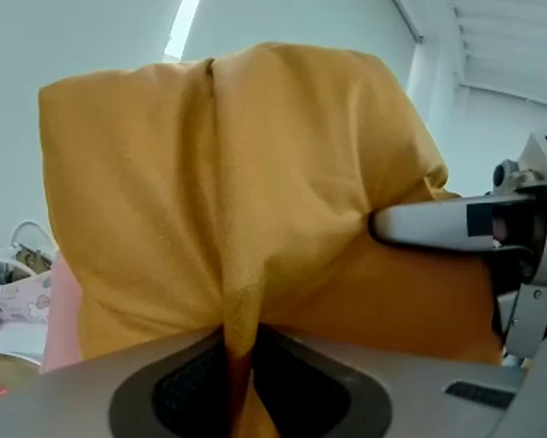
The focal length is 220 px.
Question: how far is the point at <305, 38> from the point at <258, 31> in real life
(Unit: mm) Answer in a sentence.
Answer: In the real scene, the point at <258, 31> and the point at <305, 38> are separated by 255 millimeters, point to point.

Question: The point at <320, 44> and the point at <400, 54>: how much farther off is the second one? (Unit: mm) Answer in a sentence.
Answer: The extra depth of the point at <400, 54> over the point at <320, 44> is 479 millimeters.

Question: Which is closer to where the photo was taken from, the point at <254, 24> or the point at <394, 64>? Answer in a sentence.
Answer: Comparing the point at <254, 24> and the point at <394, 64>, the smaller distance from the camera belongs to the point at <254, 24>.

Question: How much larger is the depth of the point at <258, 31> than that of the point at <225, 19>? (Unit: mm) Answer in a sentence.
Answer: Taking the point at <225, 19> as the reference, the point at <258, 31> is farther away by 91 millimeters.

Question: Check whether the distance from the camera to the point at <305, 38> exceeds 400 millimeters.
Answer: Yes.

